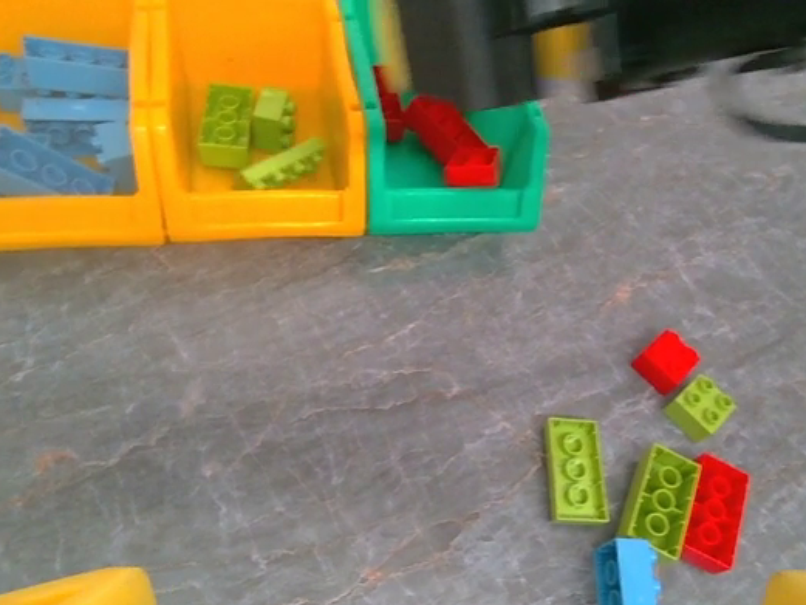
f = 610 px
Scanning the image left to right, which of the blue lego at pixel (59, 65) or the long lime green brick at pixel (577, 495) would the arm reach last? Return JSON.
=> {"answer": "the long lime green brick"}
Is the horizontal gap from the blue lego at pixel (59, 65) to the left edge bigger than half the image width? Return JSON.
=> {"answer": "no"}
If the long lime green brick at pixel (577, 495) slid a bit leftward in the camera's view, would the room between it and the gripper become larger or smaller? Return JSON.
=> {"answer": "smaller"}
